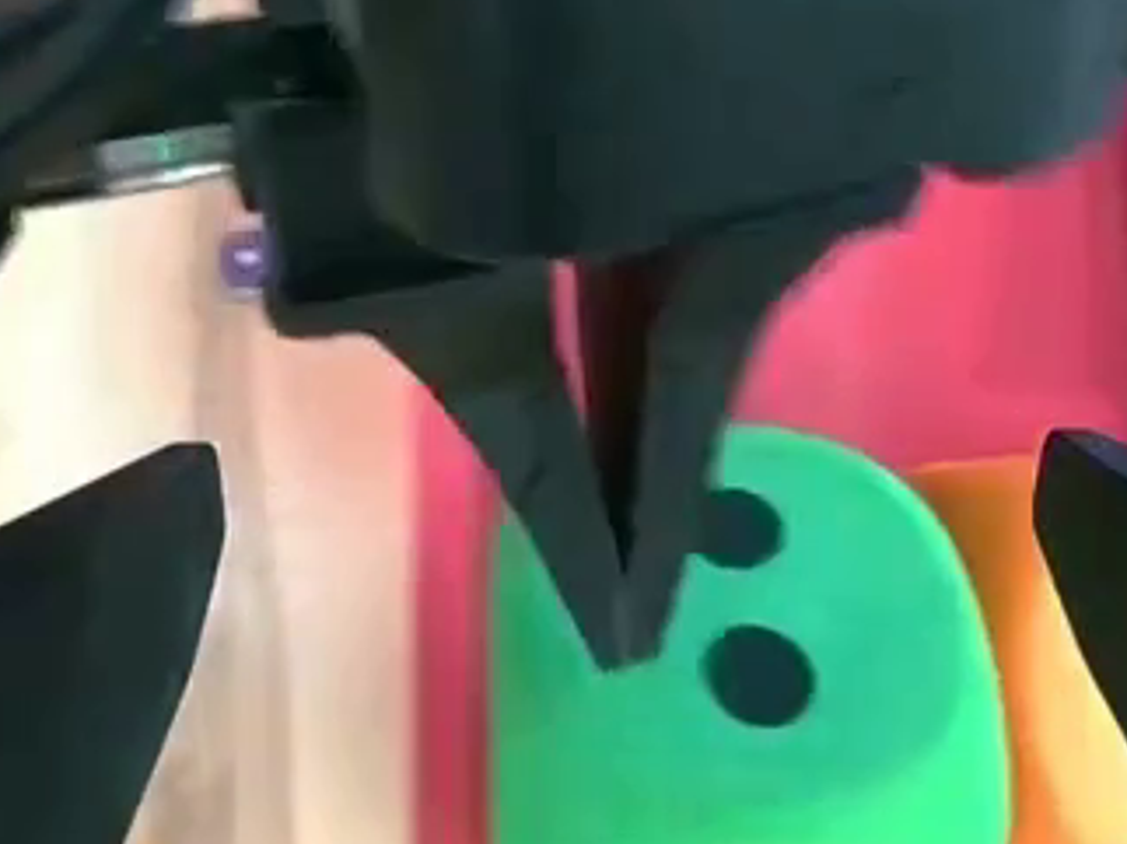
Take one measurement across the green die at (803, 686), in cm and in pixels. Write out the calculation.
Real span ≈ 8.0 cm
Endpoints: (491, 686), (995, 686)
Span in pixels = 995 - 491 = 504 px
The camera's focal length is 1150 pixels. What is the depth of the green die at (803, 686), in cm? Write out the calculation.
Distance from the camera = focal length · real span / span in pixels = 1150 · 8.0 / 504 = 18.3 cm
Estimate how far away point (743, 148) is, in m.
0.066
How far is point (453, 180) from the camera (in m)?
0.069
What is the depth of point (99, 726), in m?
0.084
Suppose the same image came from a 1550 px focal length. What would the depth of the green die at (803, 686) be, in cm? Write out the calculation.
Distance from the camera = focal length · real span / span in pixels = 1550 · 8.0 / 504 = 24.6 cm
